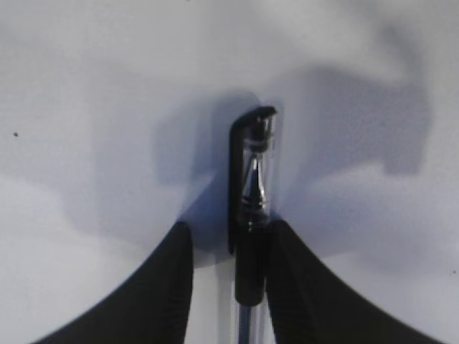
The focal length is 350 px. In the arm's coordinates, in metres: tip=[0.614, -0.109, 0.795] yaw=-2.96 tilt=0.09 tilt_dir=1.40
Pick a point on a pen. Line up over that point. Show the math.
Pen: at (254, 180)
Where the gripper would land: (227, 232)
Offset right in the image: about 0.008 m
Offset up in the image: about 0.025 m
Image right, in the arm's axes = (cos(yaw), sin(yaw)) = (cos(-2.96), sin(-2.96)) = (-0.984, -0.181)
Image up, in the arm's axes = (-sin(yaw), cos(yaw)) = (0.181, -0.984)
Move = offset right * image right + offset up * image up = 0.008 * (-0.984, -0.181) + 0.025 * (0.181, -0.984) = (-0.003, -0.026) m
New position = tip + move = (0.614, -0.109) + (-0.003, -0.026) = (0.611, -0.135) m
Length of the move = sqrt((-0.003)^2 + (-0.026)^2) = 0.026 m
Lined up to begin with (within 0.02 m)? 0.026 >= 0.02, so no
